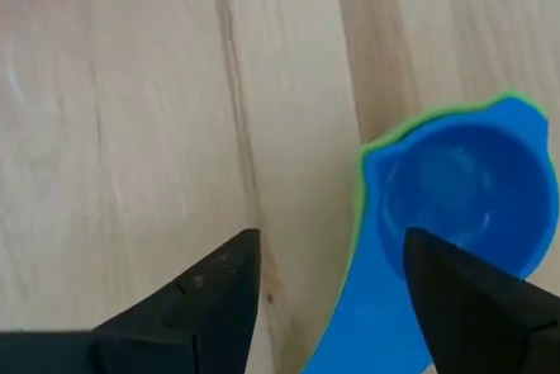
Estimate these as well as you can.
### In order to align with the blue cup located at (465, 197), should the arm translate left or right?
right

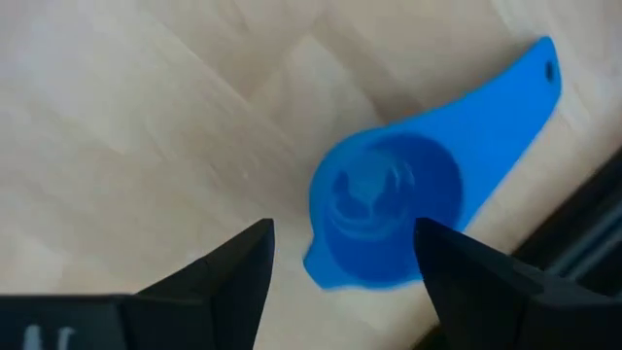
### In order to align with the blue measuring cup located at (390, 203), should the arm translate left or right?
right

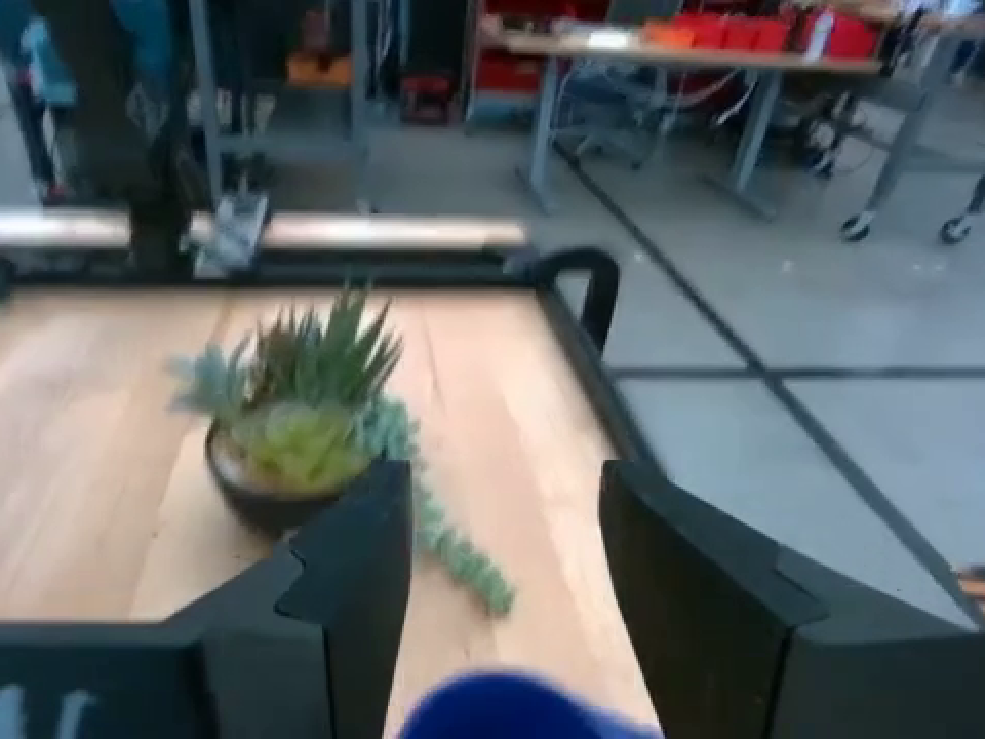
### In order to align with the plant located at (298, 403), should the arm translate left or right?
left

